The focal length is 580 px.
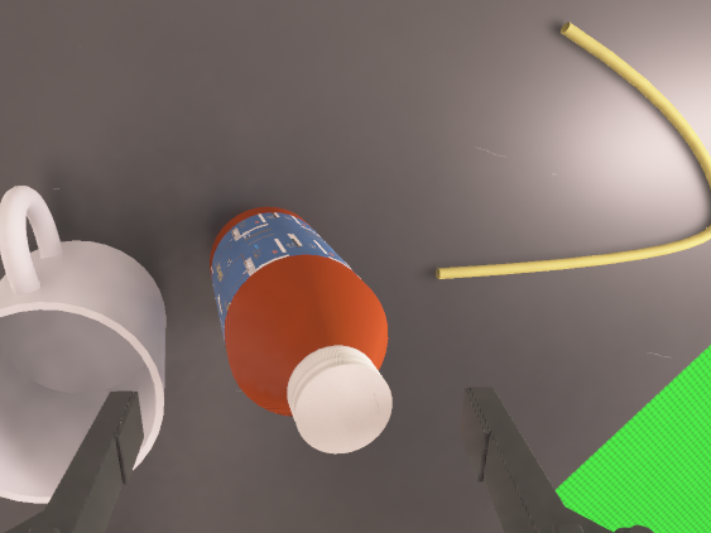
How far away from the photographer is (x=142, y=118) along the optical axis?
272mm

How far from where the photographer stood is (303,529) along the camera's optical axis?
374 millimetres

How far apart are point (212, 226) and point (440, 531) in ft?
0.857

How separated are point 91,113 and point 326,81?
116mm

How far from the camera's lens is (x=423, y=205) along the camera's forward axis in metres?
0.331

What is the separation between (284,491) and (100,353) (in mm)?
145

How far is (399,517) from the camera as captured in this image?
39.3cm

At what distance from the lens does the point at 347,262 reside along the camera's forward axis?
328 millimetres

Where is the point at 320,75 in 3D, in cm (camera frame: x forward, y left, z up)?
(29.2, 1.8, 9.6)

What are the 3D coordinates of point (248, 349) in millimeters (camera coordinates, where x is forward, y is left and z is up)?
(200, 37, -29)

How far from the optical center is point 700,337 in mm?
420

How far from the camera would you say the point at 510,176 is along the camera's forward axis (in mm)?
341

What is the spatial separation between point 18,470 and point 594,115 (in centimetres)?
34.2

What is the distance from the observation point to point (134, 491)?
331 mm

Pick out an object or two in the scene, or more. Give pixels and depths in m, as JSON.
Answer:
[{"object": "bottle", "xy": [301, 329], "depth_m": 0.191}, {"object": "mug", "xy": [46, 359], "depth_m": 0.289}]
